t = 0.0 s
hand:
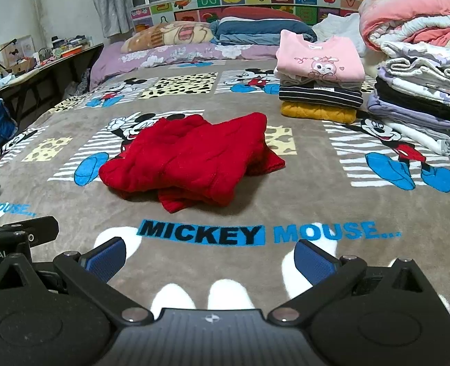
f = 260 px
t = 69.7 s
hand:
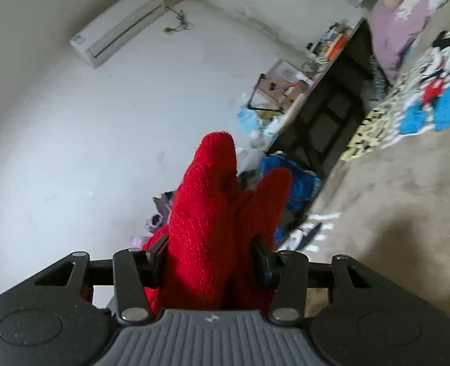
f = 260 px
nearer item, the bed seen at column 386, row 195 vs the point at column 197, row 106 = bed seen at column 386, row 195
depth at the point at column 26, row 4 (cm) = 102.0
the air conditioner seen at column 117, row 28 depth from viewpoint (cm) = 160.1
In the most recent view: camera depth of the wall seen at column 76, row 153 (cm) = 153.8
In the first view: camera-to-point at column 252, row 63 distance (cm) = 117.6
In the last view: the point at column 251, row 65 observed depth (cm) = 171.2
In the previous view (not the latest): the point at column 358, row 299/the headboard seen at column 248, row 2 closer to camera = point at column 358, row 299
